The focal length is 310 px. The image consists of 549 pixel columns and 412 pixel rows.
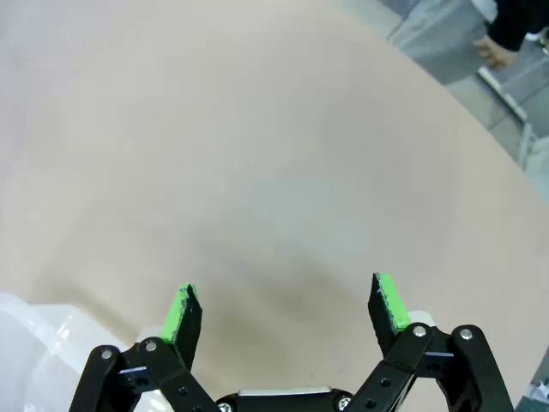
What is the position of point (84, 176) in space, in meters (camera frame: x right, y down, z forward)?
(-0.173, -0.032, 0.239)

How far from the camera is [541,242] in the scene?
297 mm

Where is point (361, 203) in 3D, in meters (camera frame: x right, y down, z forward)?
(0.074, -0.007, 0.271)

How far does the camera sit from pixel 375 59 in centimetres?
29.4

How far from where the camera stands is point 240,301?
0.24m

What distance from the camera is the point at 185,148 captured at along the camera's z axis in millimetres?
256

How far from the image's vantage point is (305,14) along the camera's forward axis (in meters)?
0.29

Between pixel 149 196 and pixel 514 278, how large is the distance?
1.297ft

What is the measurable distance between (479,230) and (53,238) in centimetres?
41.8

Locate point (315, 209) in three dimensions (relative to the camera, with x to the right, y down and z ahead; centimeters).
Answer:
(3.1, -0.2, 26.4)

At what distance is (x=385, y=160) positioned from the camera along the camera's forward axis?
11.01 inches

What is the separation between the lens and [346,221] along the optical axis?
26.7 centimetres

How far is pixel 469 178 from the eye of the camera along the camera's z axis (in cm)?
29.2

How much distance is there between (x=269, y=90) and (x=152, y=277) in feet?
0.64

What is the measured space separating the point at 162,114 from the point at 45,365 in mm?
262

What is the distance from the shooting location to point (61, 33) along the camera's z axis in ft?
0.83

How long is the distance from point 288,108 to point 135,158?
14.4 cm

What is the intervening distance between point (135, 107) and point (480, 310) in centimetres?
40.2
